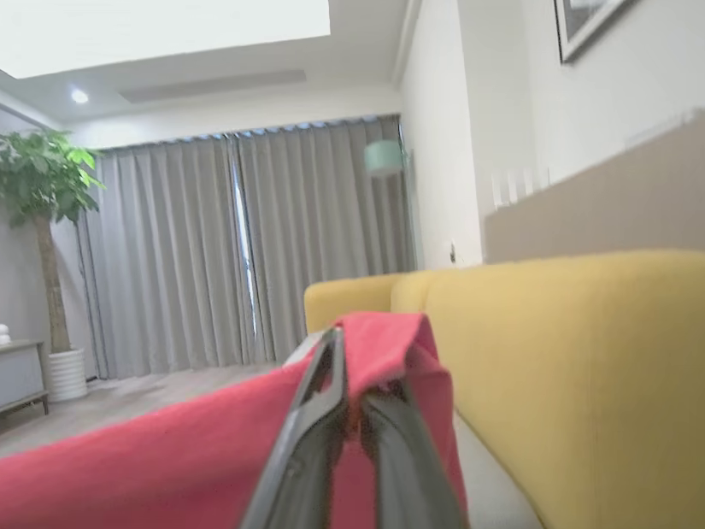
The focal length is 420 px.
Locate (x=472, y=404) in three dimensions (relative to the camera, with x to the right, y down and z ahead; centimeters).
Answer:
(28.1, 33.0, 96.5)

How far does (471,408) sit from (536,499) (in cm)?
37.1

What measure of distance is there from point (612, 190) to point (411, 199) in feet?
8.79

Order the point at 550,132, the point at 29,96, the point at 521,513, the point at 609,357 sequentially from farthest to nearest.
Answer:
the point at 29,96, the point at 550,132, the point at 521,513, the point at 609,357

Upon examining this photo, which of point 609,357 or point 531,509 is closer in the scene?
point 609,357

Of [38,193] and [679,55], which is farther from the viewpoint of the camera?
[38,193]

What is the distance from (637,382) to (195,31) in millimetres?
3226

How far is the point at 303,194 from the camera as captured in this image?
375.4 cm

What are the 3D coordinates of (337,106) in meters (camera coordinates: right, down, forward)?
(-0.127, -1.348, 3.754)

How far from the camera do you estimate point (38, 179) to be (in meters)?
2.89

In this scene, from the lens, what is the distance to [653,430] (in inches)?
19.34

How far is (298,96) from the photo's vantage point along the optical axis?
148.04 inches

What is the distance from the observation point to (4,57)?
2.84 m

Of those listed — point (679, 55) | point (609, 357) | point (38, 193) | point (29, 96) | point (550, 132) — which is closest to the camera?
point (609, 357)

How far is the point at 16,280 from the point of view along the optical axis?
293.5 cm

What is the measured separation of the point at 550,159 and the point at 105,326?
12.137 ft

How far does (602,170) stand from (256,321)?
3.16 m

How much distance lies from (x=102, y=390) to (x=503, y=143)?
3.25 meters

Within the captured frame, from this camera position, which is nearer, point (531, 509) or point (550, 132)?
point (531, 509)

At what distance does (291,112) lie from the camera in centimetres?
375.3

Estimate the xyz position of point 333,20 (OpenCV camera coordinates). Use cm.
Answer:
(-12.4, -158.3, 288.1)

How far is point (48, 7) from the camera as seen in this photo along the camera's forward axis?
8.138 ft

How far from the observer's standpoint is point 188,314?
145.73 inches
